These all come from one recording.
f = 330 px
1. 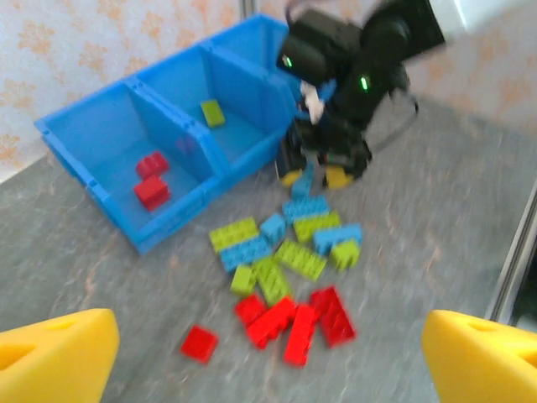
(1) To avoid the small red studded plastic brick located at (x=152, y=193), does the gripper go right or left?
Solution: right
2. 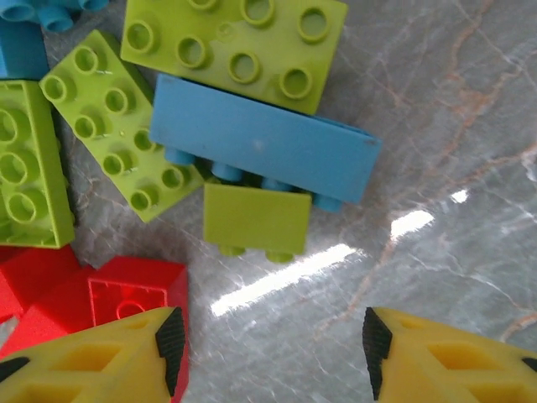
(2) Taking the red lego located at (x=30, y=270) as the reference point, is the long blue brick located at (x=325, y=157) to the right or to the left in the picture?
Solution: right
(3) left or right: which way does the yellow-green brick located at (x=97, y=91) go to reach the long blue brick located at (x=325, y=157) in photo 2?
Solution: right
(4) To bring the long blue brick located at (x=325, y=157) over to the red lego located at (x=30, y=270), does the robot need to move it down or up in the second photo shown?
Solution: down
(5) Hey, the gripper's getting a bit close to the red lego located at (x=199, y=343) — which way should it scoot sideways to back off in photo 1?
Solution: right
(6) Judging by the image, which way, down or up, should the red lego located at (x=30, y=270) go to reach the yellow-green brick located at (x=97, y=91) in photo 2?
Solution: up
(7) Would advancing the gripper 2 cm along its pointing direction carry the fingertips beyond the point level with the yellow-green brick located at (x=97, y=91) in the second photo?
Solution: No.
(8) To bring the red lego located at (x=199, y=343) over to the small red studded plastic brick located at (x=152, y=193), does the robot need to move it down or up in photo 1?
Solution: up
